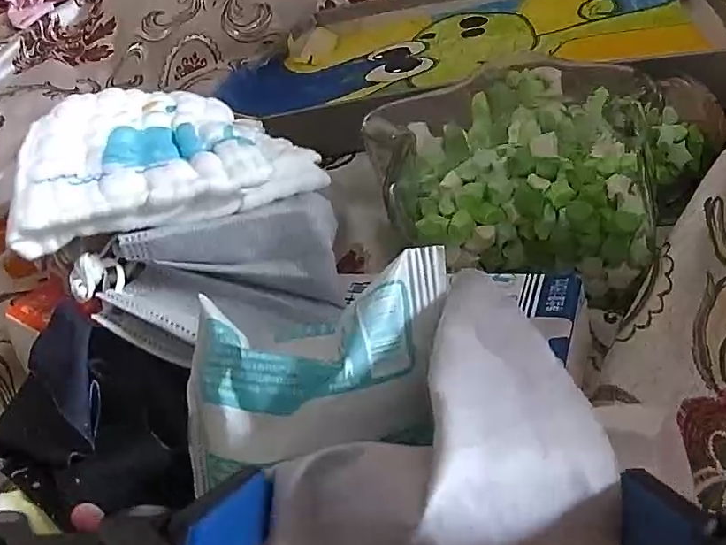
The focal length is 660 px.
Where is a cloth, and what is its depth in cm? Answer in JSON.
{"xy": [478, 541], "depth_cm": 13.3}
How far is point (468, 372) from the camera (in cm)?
15.1
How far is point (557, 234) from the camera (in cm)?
26.0
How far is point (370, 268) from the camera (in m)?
0.32
